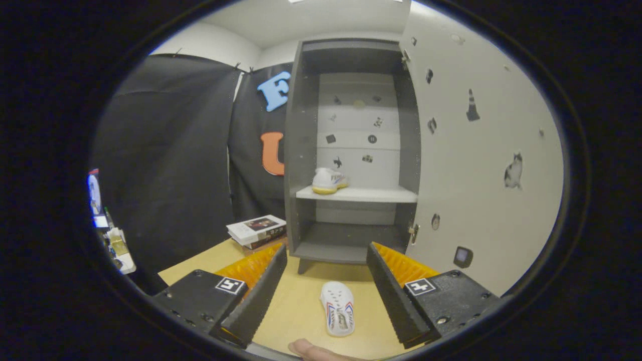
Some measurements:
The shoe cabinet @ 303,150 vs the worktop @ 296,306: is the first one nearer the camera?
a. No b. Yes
a

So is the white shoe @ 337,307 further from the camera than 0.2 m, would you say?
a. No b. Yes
b

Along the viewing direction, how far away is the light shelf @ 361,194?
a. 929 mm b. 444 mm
b

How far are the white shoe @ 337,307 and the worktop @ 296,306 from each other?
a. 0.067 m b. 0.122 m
b

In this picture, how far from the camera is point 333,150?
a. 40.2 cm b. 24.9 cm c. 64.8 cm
c

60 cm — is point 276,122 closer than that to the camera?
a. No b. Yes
a

